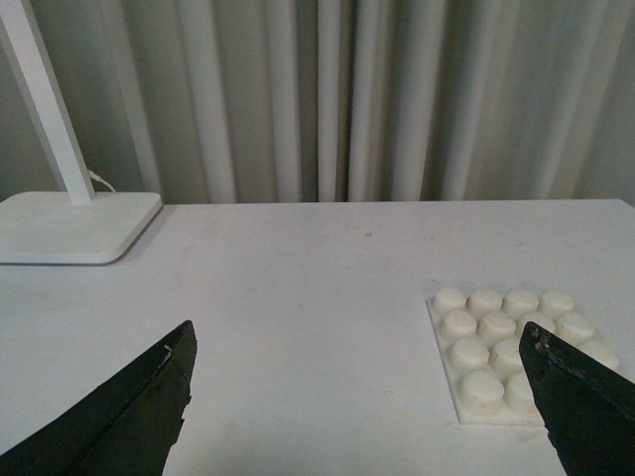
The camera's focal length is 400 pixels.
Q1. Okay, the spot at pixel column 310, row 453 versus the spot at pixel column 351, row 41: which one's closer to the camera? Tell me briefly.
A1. Should be the spot at pixel column 310, row 453.

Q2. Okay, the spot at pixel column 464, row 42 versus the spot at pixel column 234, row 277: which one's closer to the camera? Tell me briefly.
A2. Should be the spot at pixel column 234, row 277.

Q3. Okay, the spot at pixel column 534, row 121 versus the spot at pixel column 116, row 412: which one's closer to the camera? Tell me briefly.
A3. Should be the spot at pixel column 116, row 412.

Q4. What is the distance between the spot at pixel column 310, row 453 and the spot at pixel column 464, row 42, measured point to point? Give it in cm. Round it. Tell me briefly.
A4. 50 cm

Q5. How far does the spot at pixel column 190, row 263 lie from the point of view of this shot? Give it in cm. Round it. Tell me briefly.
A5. It's 44 cm away.

